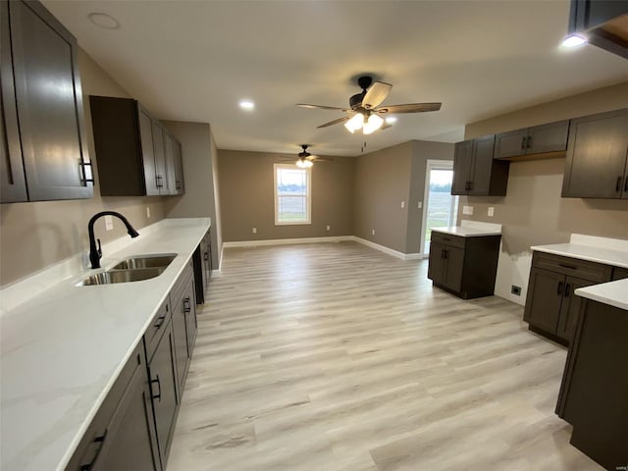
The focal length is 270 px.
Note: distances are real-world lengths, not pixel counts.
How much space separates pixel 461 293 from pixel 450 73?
2729 mm

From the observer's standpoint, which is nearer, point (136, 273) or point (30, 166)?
point (30, 166)

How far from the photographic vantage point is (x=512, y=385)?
6.79 feet

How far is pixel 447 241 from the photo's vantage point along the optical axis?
3820mm

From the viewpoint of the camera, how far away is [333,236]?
784 cm

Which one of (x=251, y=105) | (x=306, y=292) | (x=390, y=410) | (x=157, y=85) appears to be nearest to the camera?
(x=390, y=410)

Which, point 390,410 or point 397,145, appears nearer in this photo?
point 390,410

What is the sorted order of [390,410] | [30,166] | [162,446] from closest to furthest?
[30,166] < [162,446] < [390,410]

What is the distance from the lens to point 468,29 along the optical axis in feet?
5.79

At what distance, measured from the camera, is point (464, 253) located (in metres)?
3.58

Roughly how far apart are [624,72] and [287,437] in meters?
3.92

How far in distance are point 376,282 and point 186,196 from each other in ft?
11.0

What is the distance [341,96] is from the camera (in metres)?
2.91

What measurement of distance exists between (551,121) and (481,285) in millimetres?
2136

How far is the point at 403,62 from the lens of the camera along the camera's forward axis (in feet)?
7.16

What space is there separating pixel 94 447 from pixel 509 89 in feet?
12.7

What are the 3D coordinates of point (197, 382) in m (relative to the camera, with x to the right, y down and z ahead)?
(-0.91, 1.14, 2.07)

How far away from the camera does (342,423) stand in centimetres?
172

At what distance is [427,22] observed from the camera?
1693 millimetres

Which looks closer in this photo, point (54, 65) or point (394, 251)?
point (54, 65)

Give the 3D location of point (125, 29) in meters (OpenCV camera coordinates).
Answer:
(-1.27, -1.38, 1.79)

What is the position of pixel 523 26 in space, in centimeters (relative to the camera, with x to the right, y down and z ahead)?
(136, -135, 172)

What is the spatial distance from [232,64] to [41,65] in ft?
4.60
